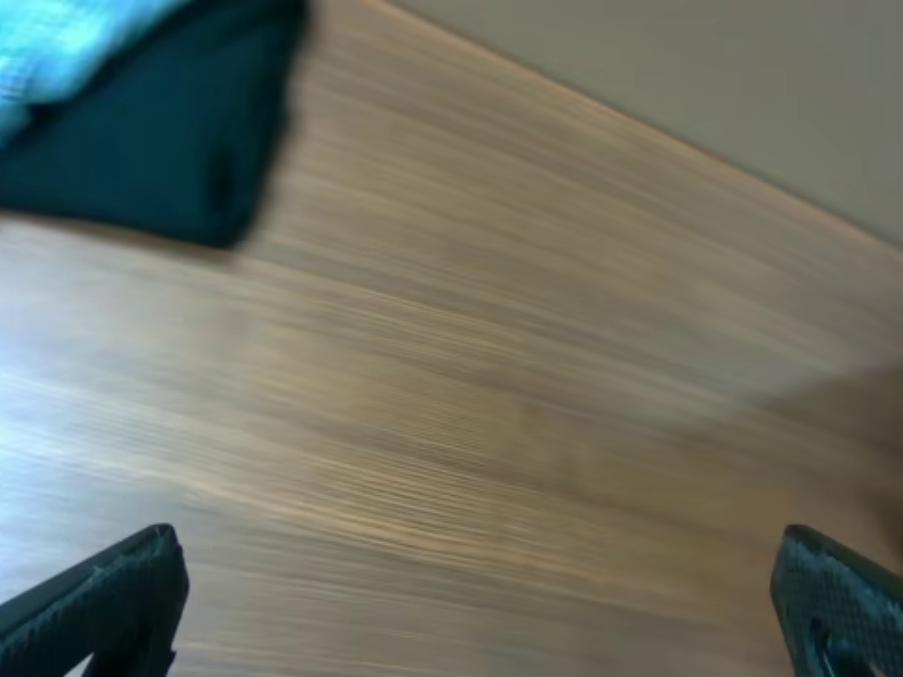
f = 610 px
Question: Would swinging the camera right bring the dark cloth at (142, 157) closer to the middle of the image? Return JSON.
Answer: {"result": "no"}

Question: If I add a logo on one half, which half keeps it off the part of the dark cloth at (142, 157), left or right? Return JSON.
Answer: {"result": "right"}

